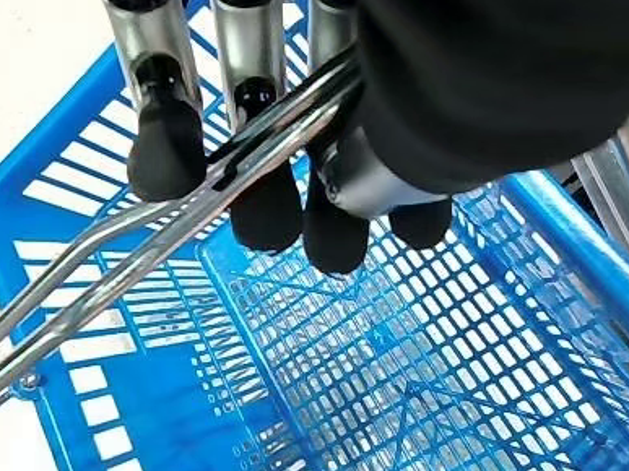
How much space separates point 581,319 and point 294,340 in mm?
220

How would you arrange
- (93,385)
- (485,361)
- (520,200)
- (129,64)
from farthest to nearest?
(485,361)
(93,385)
(520,200)
(129,64)

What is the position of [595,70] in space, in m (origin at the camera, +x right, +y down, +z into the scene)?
(0.030, -0.018, 0.060)

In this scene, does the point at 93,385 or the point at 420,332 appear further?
the point at 420,332

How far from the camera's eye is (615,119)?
0.222 feet

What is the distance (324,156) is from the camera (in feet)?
0.371

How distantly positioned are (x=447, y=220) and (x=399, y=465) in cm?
29.4

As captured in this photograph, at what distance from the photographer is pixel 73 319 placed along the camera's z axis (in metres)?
0.122

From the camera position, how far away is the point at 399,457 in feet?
1.230

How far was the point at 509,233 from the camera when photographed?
10.91 inches

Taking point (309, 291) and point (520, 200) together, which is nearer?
point (520, 200)

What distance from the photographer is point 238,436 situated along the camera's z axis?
0.352 metres

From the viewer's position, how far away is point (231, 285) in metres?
0.424

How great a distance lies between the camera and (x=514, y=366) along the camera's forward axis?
1.203 ft

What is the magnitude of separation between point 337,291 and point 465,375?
10.9 centimetres

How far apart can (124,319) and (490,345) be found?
0.254 meters

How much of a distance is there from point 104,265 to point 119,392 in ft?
0.274

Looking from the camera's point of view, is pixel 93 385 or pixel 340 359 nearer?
pixel 93 385

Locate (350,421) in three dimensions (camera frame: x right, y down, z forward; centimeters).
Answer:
(2.6, 13.9, 38.7)

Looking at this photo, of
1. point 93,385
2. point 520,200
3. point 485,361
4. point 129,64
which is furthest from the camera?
point 485,361

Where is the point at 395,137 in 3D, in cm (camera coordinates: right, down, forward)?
(1.2, -1.5, 7.9)

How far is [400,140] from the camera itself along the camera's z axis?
79mm
